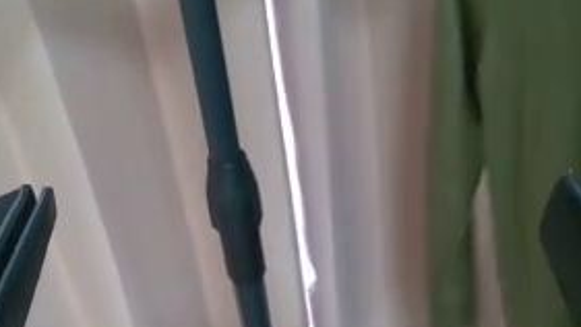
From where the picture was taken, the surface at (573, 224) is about 17.3 cm away.
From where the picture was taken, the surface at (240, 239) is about 66.8 cm away.
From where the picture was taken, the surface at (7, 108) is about 68.2 cm away.
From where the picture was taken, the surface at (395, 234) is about 84.9 cm away.
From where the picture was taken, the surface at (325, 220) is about 82.2 cm away.
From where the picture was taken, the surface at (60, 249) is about 77.2 cm away.
